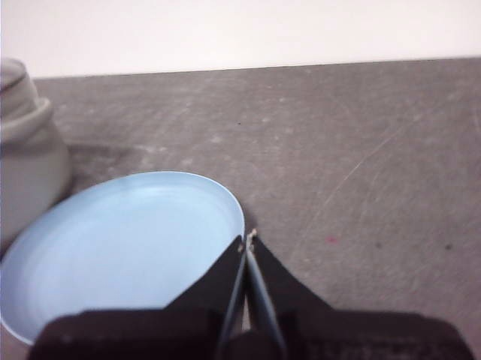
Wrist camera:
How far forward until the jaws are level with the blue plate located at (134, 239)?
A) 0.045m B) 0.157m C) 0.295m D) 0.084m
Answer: B
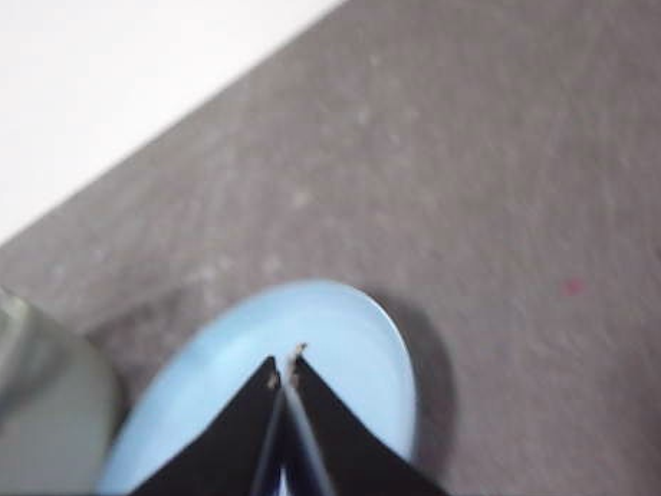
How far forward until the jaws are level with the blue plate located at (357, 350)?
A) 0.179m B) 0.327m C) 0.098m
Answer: A
